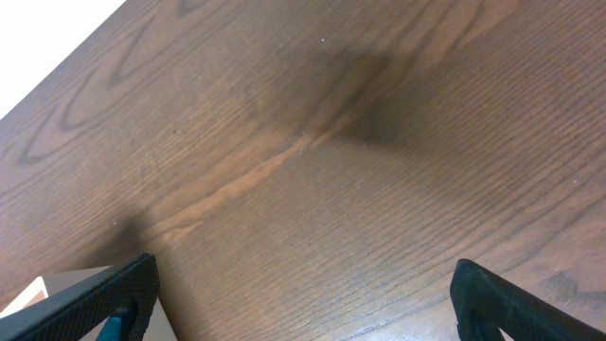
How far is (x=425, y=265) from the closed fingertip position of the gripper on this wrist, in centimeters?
18.1

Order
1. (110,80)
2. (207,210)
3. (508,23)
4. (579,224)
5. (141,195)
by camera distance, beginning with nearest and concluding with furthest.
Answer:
(579,224) < (508,23) < (207,210) < (141,195) < (110,80)

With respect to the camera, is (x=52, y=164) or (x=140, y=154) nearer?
(x=140, y=154)

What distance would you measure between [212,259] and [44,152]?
1.071ft

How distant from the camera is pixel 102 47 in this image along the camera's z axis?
0.431 m

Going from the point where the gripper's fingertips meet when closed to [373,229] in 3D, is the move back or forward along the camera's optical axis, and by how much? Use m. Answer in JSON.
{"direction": "forward", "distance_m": 0.165}

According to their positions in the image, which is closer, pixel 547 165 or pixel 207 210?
pixel 547 165

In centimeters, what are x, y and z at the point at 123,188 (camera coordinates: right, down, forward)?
(-21.4, 2.3, 37.0)

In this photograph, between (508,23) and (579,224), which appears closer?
(579,224)

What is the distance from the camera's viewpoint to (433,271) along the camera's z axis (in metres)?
0.238

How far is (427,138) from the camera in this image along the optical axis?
256 mm

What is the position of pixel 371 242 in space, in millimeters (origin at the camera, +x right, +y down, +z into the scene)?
(60, 62, 258)

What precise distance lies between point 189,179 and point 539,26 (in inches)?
13.69

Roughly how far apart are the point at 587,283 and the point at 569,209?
0.049m

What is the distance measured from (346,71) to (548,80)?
6.31 inches

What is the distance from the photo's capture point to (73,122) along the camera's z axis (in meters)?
0.426

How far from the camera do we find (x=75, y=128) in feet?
1.385

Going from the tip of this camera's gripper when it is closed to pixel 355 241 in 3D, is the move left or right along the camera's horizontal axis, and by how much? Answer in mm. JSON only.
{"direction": "right", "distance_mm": 48}

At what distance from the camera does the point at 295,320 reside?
0.883ft

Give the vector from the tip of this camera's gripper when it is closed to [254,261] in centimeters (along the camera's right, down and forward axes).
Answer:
(-4.4, 5.4, 19.8)

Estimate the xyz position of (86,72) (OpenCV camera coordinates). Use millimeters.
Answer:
(-305, -138, 435)

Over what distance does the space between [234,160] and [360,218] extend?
0.466ft

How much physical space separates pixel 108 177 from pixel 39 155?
5.97 inches

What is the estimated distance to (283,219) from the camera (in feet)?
0.952

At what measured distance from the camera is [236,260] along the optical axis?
30.0 cm

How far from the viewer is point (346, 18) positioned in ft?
0.994

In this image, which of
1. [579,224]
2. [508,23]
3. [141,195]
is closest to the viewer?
[579,224]
